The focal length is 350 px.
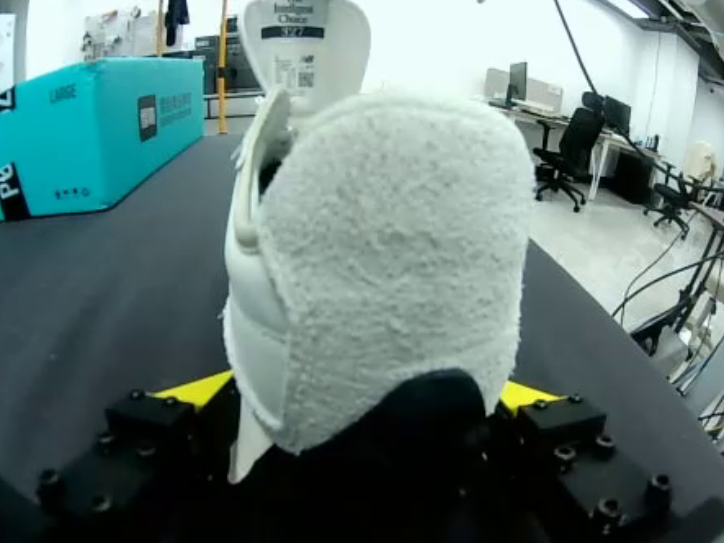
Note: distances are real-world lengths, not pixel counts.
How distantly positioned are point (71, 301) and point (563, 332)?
30.9 centimetres

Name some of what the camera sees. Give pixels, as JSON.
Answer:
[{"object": "tongue", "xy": [304, 36]}]

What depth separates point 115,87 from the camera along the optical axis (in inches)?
9.77

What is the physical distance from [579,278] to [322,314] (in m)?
2.070

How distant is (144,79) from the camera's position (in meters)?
0.310

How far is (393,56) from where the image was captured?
2.686 m

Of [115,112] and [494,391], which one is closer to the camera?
[494,391]

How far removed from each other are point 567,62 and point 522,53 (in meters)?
0.686

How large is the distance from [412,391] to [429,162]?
4.1cm

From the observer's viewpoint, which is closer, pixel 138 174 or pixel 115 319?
pixel 115 319

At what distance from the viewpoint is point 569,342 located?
0.568ft

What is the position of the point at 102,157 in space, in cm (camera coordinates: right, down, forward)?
(-25.6, -11.0, 25.5)

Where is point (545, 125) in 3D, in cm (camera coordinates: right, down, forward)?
(172.9, -134.8, 269.0)

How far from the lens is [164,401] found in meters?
0.071

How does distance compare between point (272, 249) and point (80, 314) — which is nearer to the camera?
point (272, 249)

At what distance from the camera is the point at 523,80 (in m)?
2.453

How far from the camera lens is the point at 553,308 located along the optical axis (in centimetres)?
20.2

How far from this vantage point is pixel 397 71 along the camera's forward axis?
2772 millimetres
